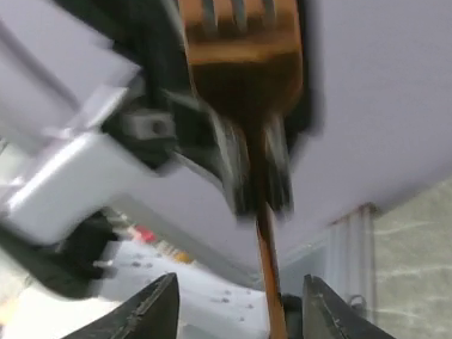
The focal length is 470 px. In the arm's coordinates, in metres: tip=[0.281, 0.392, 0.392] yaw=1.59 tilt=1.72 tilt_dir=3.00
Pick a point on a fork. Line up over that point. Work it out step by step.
Fork: at (244, 54)
Where the gripper would land: below the picture
Gap right in the picture: about 0.048 m
Gap up in the picture: about 0.021 m
Picture right, in the arm's axes = (cos(yaw), sin(yaw)) = (cos(1.59), sin(1.59)) = (-0.019, 1.000)
Picture up, in the arm's axes = (-sin(yaw), cos(yaw)) = (-1.000, -0.019)
Move = gap right * picture right + gap up * picture up = 0.048 * (-0.019, 1.000) + 0.021 * (-1.000, -0.019) = (-0.022, 0.048) m
Target = tip + move = (0.281, 0.392) + (-0.022, 0.048) = (0.259, 0.440) m
Length of the move = sqrt((-0.022)^2 + 0.048^2) = 0.053 m
Lined up before moving (within 0.02 m)? 0.053 >= 0.02, so no
